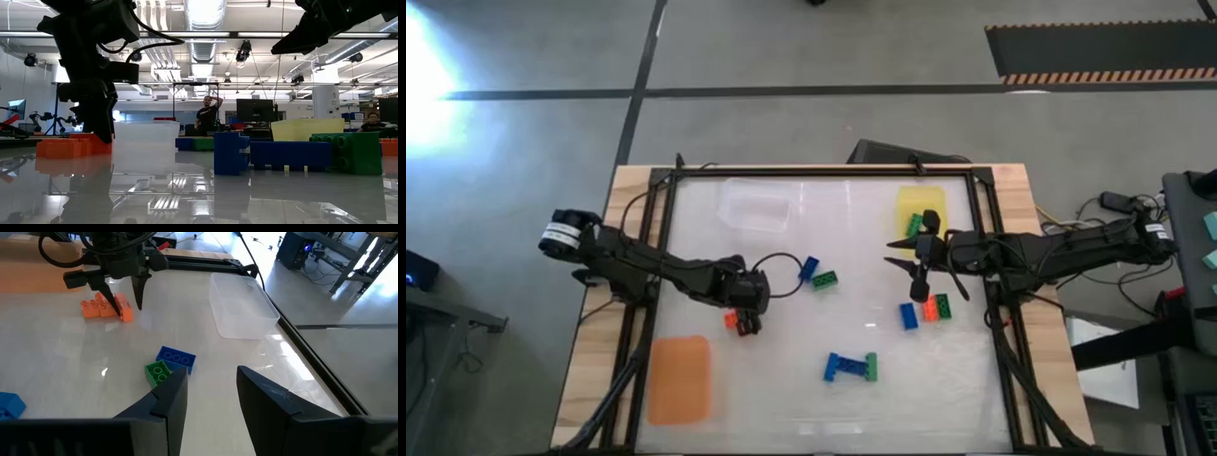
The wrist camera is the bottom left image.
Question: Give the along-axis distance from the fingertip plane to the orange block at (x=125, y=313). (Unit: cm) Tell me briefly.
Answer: About 31.2 cm, forward only.

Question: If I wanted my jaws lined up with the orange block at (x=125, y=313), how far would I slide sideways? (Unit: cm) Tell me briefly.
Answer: Roughly 15.8 cm to the left.

